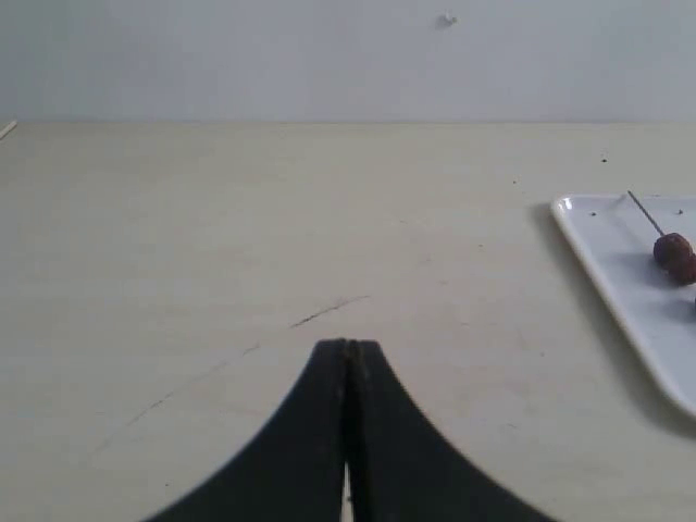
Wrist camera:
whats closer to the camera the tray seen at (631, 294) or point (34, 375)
point (34, 375)
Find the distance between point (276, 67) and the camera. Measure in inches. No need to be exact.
approx. 25 inches
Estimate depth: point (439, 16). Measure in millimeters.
approx. 622 millimeters
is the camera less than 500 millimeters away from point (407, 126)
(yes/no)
no
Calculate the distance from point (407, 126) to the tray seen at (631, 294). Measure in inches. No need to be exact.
approx. 14 inches
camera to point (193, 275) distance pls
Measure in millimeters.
approx. 414 millimeters
